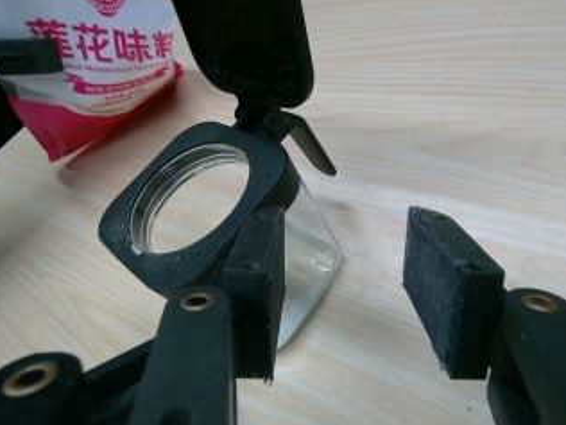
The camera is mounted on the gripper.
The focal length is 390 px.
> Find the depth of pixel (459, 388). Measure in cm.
15.2 cm
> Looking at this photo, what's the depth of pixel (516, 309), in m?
0.063 m
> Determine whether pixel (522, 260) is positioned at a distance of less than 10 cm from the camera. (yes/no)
no
